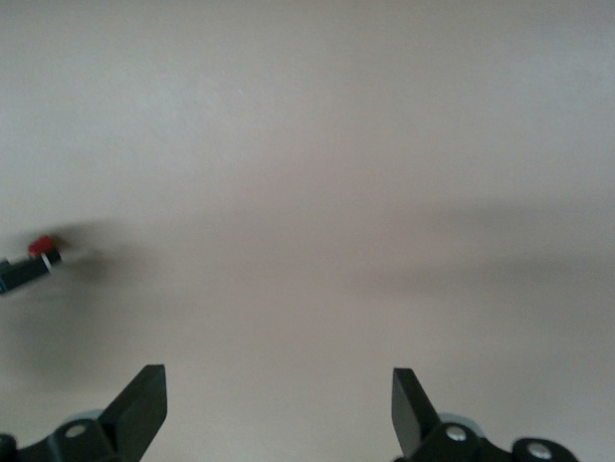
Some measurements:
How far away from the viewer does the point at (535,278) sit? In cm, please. 52.4cm or so.
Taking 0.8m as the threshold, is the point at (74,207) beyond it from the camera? No
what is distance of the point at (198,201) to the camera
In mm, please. It's 543mm away.
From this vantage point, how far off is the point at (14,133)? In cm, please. About 54.3cm.
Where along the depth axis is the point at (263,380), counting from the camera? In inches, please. That's 23.7in.
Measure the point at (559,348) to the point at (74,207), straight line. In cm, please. ~73.4cm
